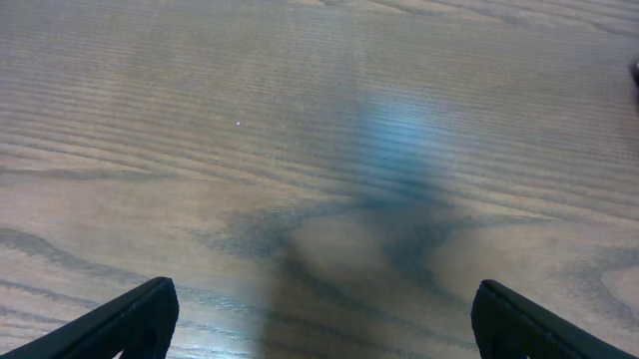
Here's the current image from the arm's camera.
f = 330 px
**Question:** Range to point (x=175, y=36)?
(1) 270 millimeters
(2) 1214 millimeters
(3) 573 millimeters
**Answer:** 1

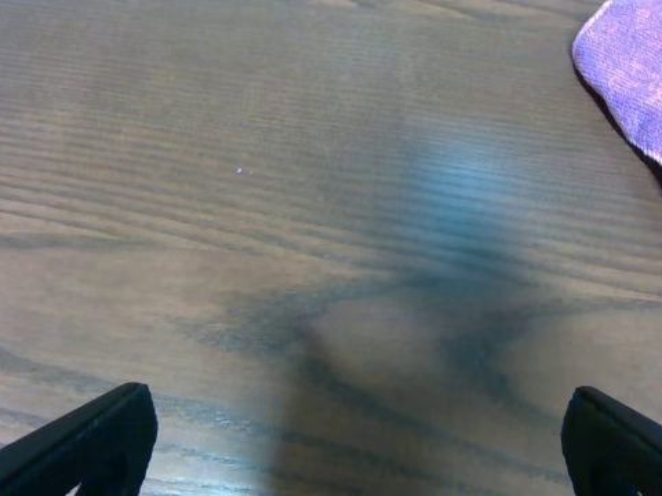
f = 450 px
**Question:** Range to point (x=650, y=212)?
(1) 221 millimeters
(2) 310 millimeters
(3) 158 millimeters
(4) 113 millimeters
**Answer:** 1

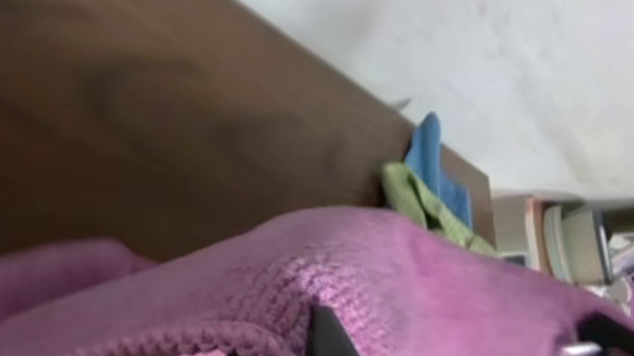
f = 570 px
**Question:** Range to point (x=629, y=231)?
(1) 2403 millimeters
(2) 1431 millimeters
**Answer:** 2

